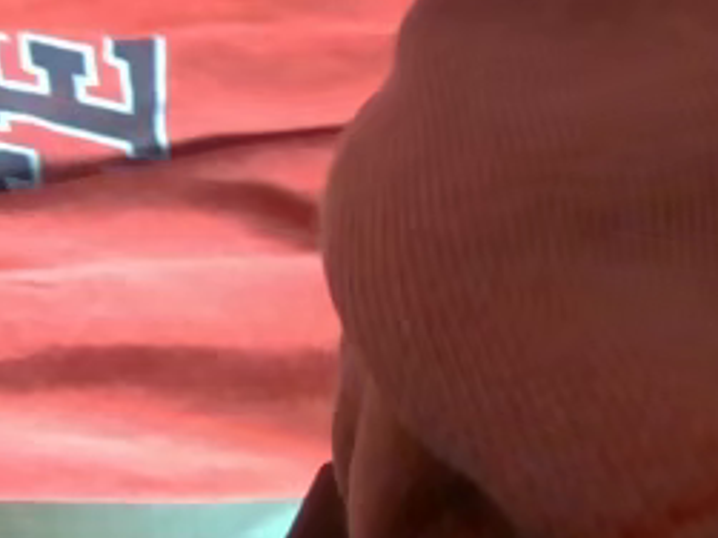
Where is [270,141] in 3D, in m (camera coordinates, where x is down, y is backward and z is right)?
(-0.030, -0.217, -0.020)

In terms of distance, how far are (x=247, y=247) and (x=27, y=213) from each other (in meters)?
0.056

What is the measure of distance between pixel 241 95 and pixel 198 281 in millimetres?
53

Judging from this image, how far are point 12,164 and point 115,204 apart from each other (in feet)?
0.088

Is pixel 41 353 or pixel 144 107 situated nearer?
pixel 144 107

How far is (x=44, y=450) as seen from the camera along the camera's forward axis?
27.7 centimetres

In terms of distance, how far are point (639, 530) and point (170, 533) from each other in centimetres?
26.1

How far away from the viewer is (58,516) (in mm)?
314

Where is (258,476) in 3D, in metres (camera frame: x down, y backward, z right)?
(0.058, -0.270, -0.028)

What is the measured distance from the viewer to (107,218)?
232mm

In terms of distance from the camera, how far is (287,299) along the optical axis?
0.239 metres

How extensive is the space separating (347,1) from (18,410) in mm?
155

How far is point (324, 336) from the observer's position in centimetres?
24.4

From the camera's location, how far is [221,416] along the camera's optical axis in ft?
0.859

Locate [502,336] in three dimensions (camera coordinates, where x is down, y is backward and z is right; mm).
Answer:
(5, -77, 12)

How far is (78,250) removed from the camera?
237mm

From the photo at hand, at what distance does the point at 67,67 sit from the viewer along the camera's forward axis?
0.690 feet

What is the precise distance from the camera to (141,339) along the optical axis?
250mm
